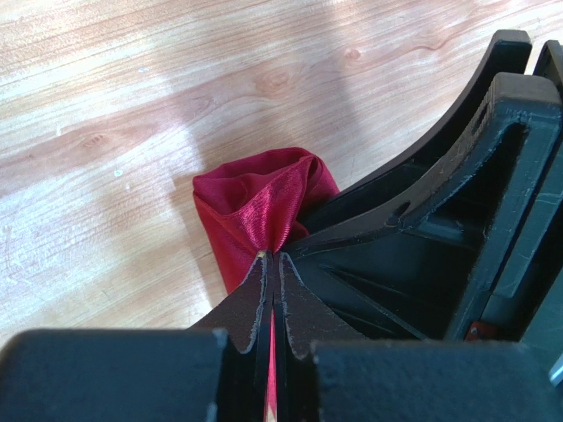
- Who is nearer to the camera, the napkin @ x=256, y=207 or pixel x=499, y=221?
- Pixel x=499, y=221 is closer.
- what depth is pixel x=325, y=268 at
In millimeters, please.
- Depth: 142mm.
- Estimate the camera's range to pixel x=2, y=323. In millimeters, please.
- Around 149mm.
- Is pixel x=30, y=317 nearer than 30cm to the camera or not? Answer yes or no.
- yes
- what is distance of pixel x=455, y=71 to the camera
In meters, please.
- 0.236m or so.
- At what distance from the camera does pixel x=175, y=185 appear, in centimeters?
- 17.2cm or so.
